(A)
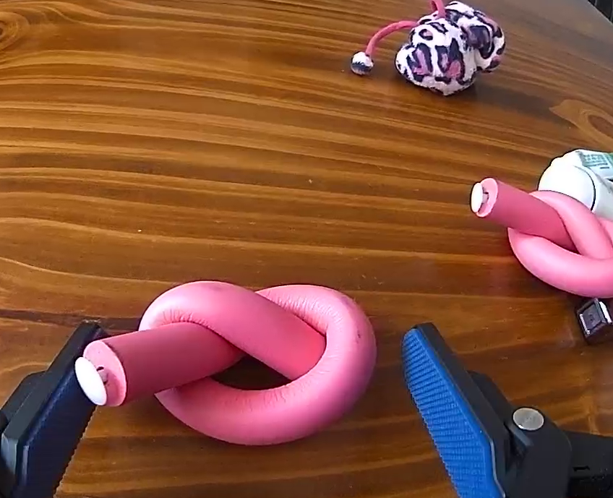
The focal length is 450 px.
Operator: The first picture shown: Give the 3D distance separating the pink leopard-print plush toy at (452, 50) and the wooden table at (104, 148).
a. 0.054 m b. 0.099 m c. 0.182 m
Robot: c.
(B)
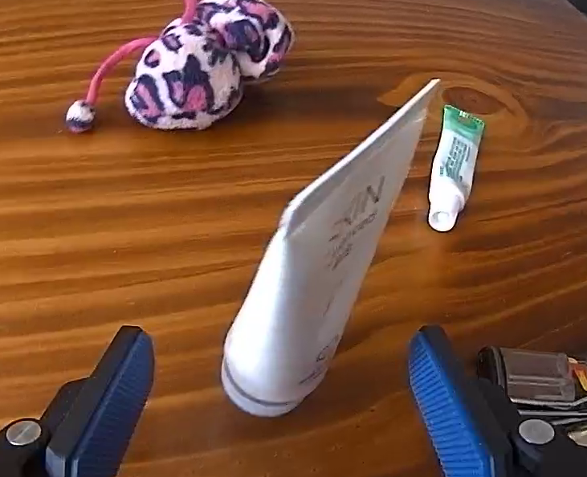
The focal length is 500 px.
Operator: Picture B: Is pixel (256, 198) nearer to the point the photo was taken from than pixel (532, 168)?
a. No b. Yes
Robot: b.
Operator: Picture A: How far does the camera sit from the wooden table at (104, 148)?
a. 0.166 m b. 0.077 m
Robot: a.
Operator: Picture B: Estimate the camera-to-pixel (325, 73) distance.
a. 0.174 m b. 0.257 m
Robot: b.
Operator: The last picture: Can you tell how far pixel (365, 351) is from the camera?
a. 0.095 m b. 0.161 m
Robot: b.
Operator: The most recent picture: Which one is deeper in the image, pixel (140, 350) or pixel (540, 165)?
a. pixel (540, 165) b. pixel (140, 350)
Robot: a.
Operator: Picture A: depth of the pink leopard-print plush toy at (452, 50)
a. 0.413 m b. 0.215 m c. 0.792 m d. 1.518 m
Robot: b.
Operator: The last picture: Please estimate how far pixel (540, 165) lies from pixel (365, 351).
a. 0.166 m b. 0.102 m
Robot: a.
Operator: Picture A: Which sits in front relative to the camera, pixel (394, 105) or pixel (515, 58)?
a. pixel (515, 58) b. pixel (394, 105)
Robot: b.
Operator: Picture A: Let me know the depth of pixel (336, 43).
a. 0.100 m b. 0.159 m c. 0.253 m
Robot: c.
